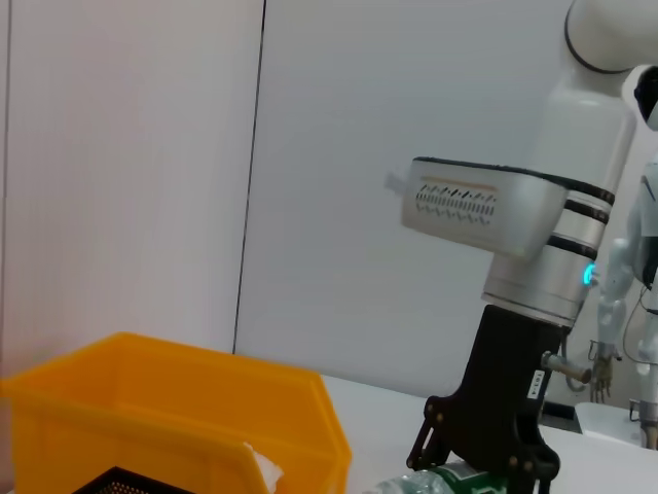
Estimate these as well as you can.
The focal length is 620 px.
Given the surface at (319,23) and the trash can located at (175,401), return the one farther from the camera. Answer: surface at (319,23)
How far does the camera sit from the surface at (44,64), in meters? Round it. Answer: 0.47
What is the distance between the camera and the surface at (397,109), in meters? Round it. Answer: 0.75
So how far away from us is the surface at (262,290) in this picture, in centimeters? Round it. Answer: 82
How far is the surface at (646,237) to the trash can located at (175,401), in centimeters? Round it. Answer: 184
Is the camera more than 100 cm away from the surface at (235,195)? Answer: no
